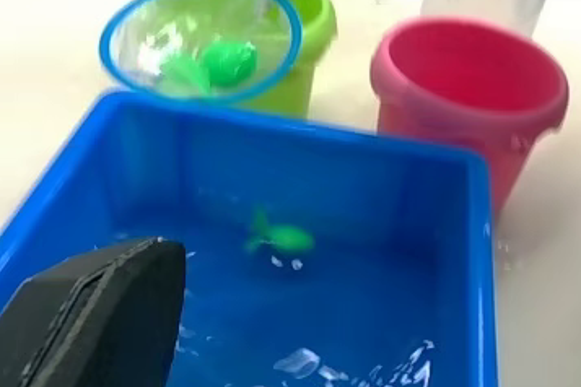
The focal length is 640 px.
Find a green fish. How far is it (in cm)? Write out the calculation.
Location: (288, 239)
Edge pixels: (250, 229), (311, 248)
Apparent span = √((311 − 250)² + (248 − 229)²) = 64 px
Real span ≈ 3.4 cm
Depth = focal length × real span / apparent span = 640 × 3.4 / 64 = 34.0 cm
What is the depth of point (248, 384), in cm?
27.4
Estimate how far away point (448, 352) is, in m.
0.269
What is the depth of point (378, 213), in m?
0.322
